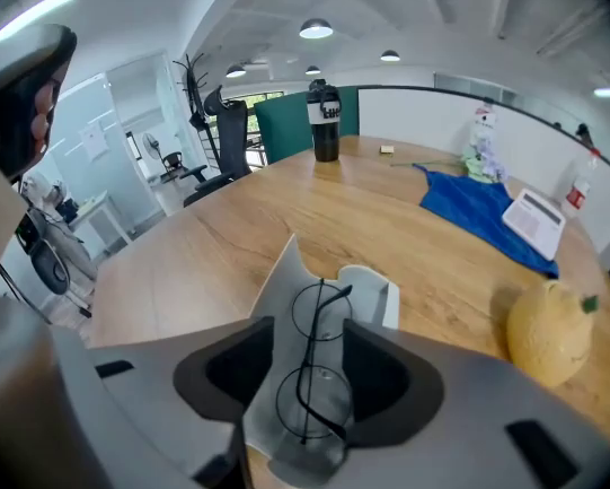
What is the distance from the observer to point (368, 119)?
0.590 metres

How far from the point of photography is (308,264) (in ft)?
0.641

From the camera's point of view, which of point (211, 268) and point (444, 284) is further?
point (211, 268)

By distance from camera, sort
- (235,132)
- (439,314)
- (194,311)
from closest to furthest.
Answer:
(439,314) < (194,311) < (235,132)

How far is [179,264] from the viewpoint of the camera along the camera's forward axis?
0.718ft

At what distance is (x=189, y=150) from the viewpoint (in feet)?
8.620

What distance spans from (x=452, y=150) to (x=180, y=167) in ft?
15.914

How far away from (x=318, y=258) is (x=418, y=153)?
52.5 centimetres

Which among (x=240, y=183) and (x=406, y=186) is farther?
(x=240, y=183)

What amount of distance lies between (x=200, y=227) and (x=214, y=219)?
0.031 metres

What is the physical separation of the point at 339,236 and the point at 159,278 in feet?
0.877

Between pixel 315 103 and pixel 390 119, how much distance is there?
401mm

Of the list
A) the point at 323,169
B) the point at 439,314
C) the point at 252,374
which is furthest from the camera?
the point at 323,169

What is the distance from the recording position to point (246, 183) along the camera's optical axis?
0.397 metres

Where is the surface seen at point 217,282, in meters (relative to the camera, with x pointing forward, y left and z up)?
(0.191, 0.106, -0.047)

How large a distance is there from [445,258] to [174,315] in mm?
328

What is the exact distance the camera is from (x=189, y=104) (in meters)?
1.260

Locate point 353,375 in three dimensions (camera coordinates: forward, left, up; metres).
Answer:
(0.079, -0.026, -0.072)

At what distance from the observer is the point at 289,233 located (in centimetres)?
24.0

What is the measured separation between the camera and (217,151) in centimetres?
167.8

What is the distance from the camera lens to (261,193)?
0.344 metres

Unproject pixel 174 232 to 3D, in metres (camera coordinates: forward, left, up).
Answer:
(0.285, 0.256, 0.023)

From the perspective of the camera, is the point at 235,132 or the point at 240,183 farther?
the point at 235,132
